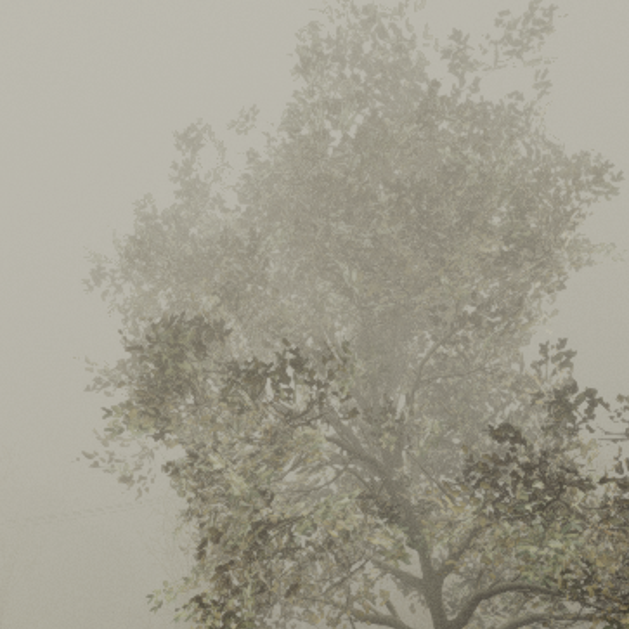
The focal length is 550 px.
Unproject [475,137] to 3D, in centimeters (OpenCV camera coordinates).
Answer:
(319, -347, 1166)

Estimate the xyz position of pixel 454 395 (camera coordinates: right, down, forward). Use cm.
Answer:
(335, 202, 1348)

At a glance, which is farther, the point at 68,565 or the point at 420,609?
the point at 68,565

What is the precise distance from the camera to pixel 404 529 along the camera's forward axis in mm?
9490

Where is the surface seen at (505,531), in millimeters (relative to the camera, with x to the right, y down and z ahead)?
(2903, 3353, 8459)

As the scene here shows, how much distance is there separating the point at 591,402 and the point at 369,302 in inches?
188

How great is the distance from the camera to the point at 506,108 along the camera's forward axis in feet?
36.9

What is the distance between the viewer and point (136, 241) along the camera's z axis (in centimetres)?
1023

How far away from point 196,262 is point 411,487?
6674 mm

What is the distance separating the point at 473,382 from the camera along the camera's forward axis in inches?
503

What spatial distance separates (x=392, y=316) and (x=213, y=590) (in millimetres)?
6555

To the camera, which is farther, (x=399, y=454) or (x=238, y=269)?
(x=399, y=454)

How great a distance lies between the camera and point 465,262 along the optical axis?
9.85 metres

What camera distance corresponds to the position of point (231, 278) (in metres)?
9.80

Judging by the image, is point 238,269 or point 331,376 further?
point 238,269

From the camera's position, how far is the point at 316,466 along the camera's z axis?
10.9 metres

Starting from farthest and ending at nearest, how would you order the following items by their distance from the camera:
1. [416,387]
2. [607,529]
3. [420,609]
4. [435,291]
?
1. [420,609]
2. [416,387]
3. [435,291]
4. [607,529]

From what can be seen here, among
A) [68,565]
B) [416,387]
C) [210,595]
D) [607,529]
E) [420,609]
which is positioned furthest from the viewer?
[68,565]

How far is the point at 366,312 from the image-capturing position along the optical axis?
12.8 metres
